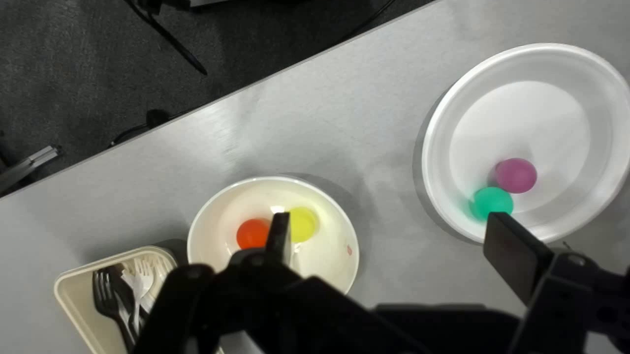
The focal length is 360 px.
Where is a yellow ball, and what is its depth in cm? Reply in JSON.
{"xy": [302, 219], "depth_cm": 39.8}
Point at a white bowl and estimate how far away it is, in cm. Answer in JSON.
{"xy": [534, 107], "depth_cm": 39.3}
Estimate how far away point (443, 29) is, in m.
0.37
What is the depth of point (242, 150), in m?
0.42
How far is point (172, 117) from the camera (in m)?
1.16
